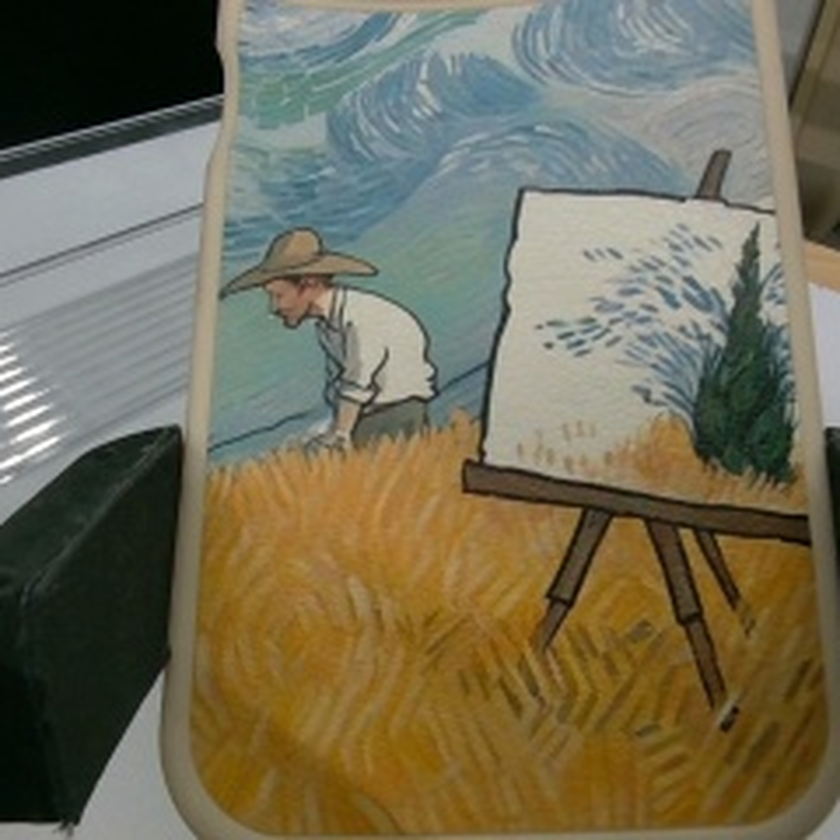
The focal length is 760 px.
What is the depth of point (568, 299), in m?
0.085
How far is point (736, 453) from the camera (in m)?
0.082
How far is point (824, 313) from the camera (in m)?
0.369
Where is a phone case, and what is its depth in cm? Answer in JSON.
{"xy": [509, 635], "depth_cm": 8.0}
